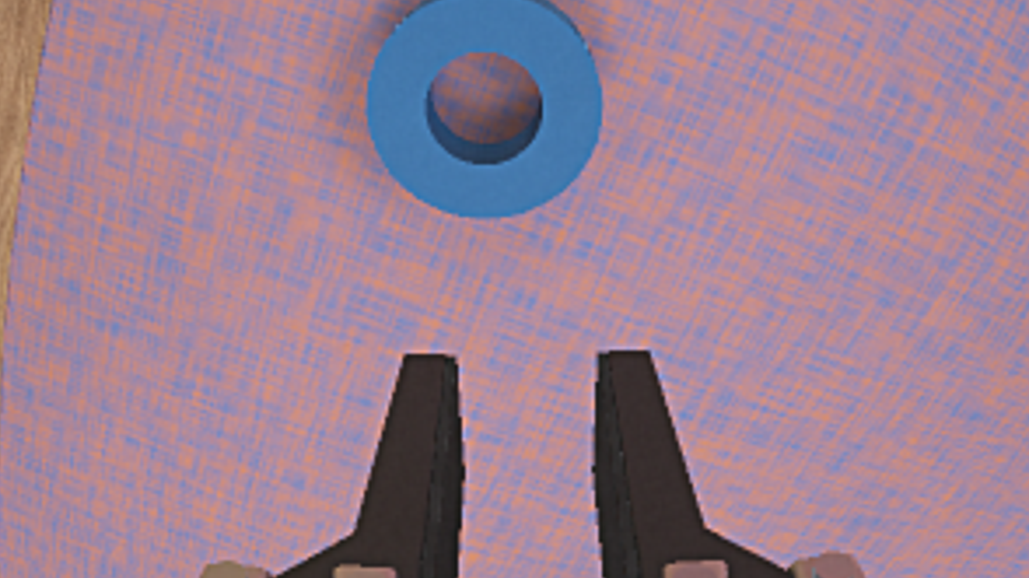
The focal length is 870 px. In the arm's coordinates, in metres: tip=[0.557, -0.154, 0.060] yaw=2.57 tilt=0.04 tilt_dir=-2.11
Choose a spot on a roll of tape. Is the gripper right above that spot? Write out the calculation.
Roll of tape: pixel (470, 162)
Spot straight below the gripper: (524, 158)
Gap right in the picture ≈ -0.015 m
Gap up in the picture ≈ -0.001 m
Picture right, in the arm's axes = (cos(yaw), sin(yaw)) = (cos(2.57), sin(2.57)) = (-0.841, 0.541)
Picture up, in the arm's axes = (-sin(yaw), cos(yaw)) = (-0.541, -0.841)
Move = gap right · picture right + gap up · picture up = -0.015 · (-0.841, 0.541) + (-0.001) · (-0.541, -0.841) = (0.013, -0.007) m
New position = tip + move = (0.557, -0.154) + (0.013, -0.007) = (0.570, -0.161) m
Distance to move = √(0.013² + (-0.007)²) = 0.015 m
Lined up (within 0.02 m)? 0.015 < 0.02, so yes
